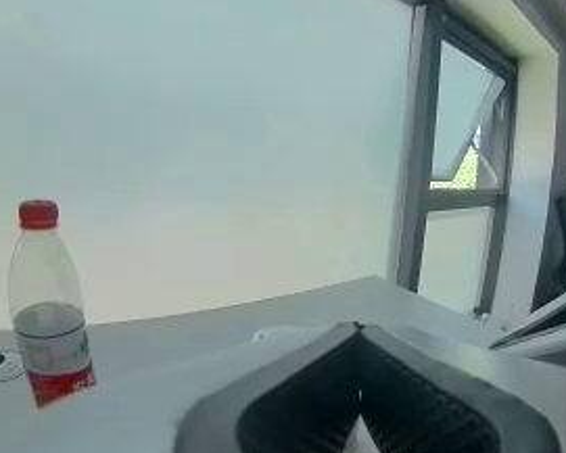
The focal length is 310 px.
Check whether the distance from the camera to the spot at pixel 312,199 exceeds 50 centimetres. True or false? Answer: True.
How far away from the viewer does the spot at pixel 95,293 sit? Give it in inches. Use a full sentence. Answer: The z-distance from the camera to the spot at pixel 95,293 is 30.3 inches.
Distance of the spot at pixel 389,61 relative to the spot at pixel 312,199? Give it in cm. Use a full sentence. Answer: In the real scene, the spot at pixel 312,199 and the spot at pixel 389,61 are separated by 62.8 centimetres, point to point.
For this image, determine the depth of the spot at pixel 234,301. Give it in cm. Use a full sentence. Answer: The spot at pixel 234,301 has a depth from the camera of 97.2 centimetres.
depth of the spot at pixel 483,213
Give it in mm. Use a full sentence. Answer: The spot at pixel 483,213 has a depth from the camera of 1669 millimetres.
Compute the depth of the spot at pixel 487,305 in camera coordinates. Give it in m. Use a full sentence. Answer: The spot at pixel 487,305 has a depth from the camera of 1.773 metres.
